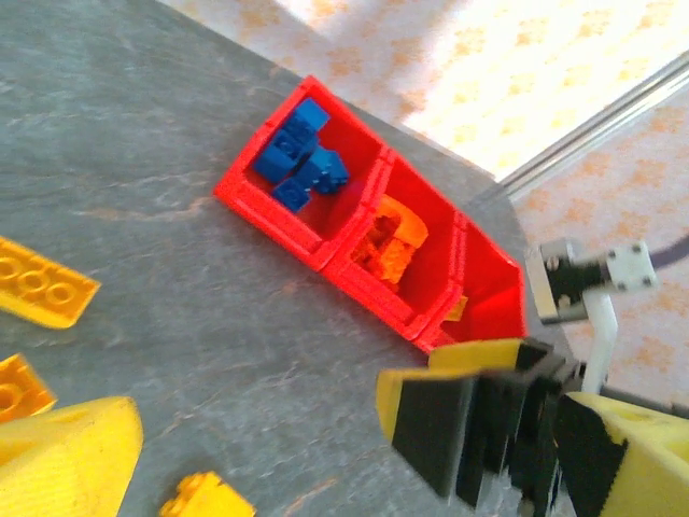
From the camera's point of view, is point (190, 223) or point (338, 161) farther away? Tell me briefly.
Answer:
Point (338, 161), I'd say.
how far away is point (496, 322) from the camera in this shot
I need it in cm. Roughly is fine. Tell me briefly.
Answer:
52 centimetres.
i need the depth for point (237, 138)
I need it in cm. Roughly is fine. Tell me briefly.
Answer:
That's 45 centimetres.
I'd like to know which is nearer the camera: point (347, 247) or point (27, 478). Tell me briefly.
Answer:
That would be point (27, 478).
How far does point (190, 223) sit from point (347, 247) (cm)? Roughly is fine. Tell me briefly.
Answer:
About 14 centimetres.
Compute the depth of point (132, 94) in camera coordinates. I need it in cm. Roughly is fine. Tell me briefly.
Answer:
About 40 centimetres.
